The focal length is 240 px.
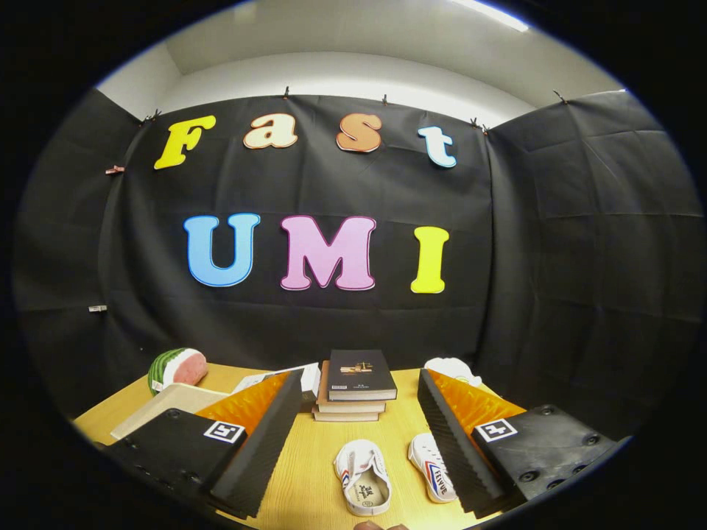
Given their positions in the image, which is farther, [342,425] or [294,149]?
[294,149]

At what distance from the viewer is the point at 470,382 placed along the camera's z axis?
526mm

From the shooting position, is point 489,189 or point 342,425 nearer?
point 342,425

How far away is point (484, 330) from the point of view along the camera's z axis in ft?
3.354

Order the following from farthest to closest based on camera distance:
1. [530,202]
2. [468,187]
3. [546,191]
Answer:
[468,187], [530,202], [546,191]

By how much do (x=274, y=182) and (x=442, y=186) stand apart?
27.92 inches

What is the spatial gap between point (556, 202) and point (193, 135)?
64.16 inches

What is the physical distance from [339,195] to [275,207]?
248 mm

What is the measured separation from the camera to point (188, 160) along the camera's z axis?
78.2cm

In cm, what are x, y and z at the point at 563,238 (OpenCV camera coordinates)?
(81.7, -13.1, 67.8)

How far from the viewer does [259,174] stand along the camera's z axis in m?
0.847

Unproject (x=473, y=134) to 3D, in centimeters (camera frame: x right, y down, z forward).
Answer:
(63.4, -82.2, 100.3)

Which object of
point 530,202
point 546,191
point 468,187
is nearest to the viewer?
point 546,191

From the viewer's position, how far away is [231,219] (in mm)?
833

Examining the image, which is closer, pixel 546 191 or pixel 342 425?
pixel 342 425

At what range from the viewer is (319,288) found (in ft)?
2.941

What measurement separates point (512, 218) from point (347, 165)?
30.85 inches

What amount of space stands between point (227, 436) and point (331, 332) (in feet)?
2.892

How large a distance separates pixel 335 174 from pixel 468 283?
778 mm

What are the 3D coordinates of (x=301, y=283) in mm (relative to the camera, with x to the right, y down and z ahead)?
(-194, 76, 885)

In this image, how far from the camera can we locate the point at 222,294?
0.836 meters

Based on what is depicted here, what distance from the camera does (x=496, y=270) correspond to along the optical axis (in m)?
1.001

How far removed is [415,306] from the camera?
3.147ft
